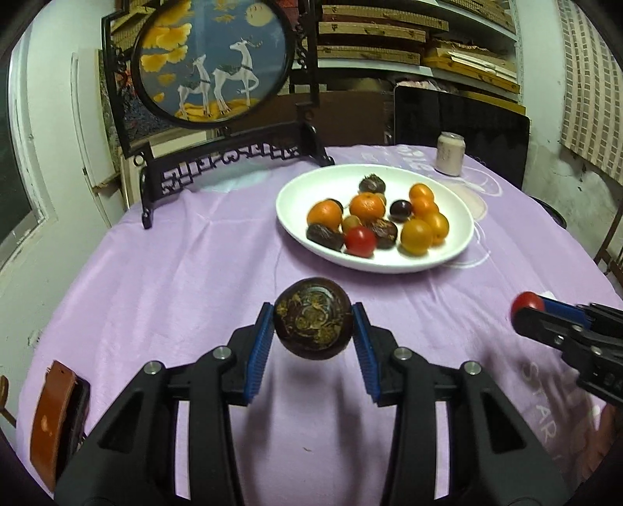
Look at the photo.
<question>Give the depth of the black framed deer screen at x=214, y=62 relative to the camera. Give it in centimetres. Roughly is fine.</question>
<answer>30</answer>
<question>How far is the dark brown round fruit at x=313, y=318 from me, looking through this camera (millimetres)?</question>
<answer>104</answer>
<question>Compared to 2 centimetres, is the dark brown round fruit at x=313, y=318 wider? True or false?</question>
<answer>True</answer>
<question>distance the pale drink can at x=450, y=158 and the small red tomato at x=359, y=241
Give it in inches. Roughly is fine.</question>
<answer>14</answer>
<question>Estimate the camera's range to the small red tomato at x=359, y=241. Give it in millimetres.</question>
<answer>232</answer>
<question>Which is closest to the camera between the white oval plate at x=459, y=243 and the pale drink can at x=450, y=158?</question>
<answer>white oval plate</answer>
